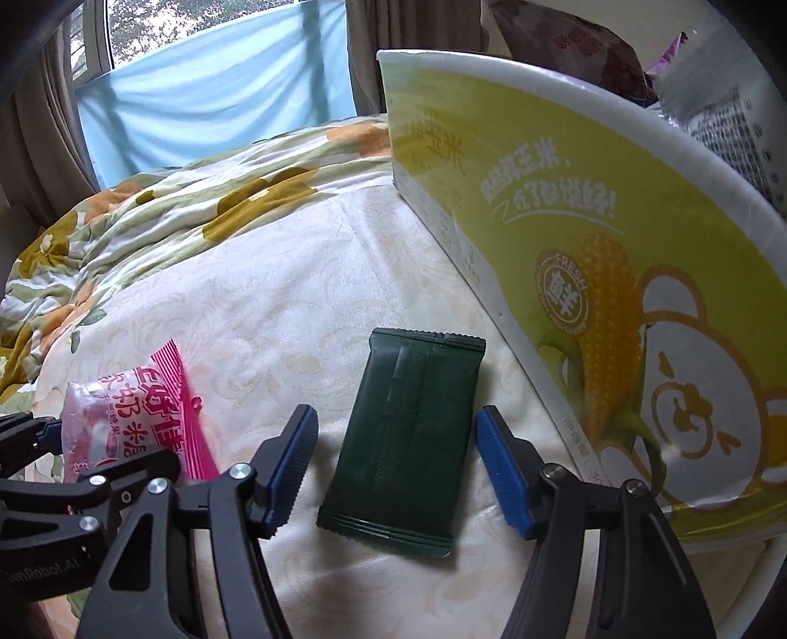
Input: Set the gripper width for the dark green wrapper at (411, 438): how wide is it?
a. 0.048 metres
b. 0.024 metres
Output: a.
Input: how far between the corn box at (566, 236) and the dark green wrapper at (411, 438)
a. 0.048 metres
b. 0.014 metres
c. 0.026 metres
d. 0.089 metres
Output: d.
Input: Please report the distance between the lens and the dark green wrapper at (411, 438).
a. 0.110 metres
b. 0.067 metres
Output: a.
